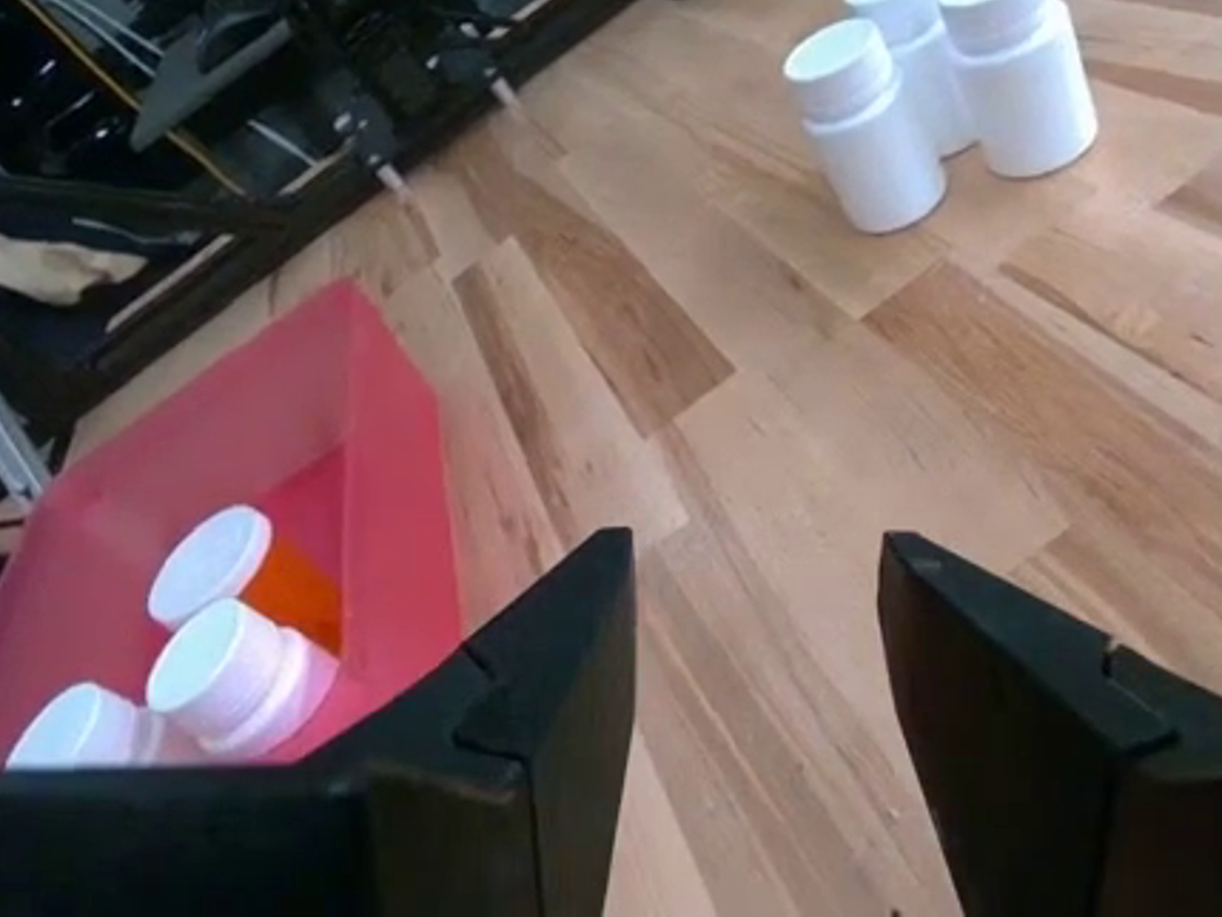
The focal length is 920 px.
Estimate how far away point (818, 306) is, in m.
0.35
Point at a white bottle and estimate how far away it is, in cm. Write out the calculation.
Position in the image: (1024, 81)
Endpoints: (961, 77), (1076, 44)
Span in pixels = sqrt((1076 - 961)^2 + (77 - 44)^2) = 120 px
Actual span ≈ 3.8 cm
Depth = focal length * actual span / span in pixels = 920 * 3.8 / 120 = 29.1 cm
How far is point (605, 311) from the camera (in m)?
0.42
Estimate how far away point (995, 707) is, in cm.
7.4
